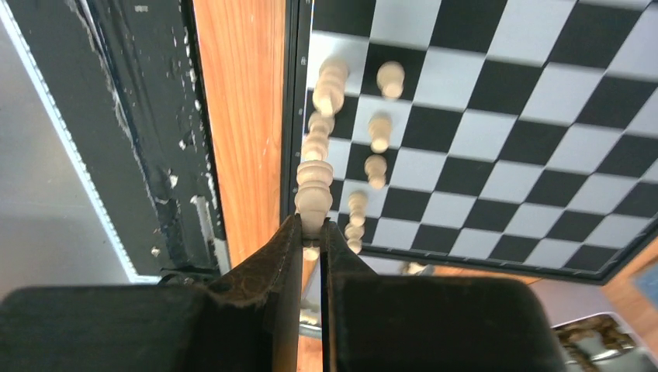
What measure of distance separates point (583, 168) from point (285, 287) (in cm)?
25.2

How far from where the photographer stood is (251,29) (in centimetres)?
22.1

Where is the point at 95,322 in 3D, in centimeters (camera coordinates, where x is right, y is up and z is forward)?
(-2.2, -1.3, 3.2)

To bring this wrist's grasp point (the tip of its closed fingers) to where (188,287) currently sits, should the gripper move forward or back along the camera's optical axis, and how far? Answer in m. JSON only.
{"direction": "back", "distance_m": 0.111}

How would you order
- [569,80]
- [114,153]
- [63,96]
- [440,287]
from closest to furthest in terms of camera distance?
1. [440,287]
2. [569,80]
3. [63,96]
4. [114,153]

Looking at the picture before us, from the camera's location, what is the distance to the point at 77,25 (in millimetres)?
225

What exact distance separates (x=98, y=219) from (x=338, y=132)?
27.8 centimetres

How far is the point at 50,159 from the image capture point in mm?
300

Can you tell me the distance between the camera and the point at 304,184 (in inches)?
5.77

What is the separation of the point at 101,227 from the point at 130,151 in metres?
0.122

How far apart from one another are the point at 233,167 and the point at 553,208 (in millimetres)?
268

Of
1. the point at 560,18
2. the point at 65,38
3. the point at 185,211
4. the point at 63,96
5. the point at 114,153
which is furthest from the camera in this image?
the point at 185,211

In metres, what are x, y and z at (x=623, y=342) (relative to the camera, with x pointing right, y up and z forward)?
(0.338, -0.180, 0.376)

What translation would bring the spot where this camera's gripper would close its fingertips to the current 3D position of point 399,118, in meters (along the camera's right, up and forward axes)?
(0.057, 0.063, 0.080)

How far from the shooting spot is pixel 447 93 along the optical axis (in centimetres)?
21.5

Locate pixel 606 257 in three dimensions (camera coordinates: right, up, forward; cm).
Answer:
(25.3, -6.6, 29.7)

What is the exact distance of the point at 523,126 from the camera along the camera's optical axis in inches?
8.85

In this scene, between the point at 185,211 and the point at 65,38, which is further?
the point at 185,211

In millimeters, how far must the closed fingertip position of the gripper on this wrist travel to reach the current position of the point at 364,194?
129

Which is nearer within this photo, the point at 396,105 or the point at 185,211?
the point at 396,105

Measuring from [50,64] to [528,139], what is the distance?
0.350 m

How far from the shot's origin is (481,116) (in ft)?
0.732

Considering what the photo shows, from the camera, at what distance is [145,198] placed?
0.320 metres

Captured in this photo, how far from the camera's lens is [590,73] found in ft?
0.657

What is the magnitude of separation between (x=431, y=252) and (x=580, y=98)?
6.60 inches

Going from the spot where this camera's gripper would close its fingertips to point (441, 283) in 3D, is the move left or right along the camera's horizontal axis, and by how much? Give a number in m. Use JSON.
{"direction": "right", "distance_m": 0.018}

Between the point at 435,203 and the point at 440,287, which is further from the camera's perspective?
the point at 435,203
